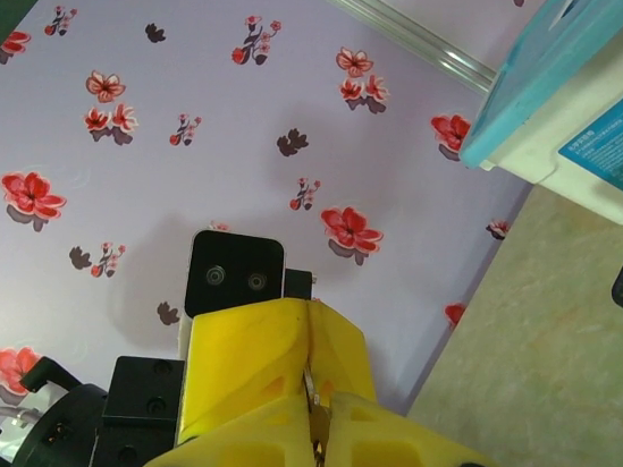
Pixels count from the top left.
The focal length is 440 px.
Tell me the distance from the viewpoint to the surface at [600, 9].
Approximately 0.298 m.
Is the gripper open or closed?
Closed, or nearly so
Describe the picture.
A yellow gripper with black fittings is over a pale surface patterned with red flowers, with a light-blue and white object at the upper right and a greenish mottled surface below it.
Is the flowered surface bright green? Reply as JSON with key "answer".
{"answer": "no"}
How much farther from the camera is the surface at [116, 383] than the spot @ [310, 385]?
Approximately 0.059 m.
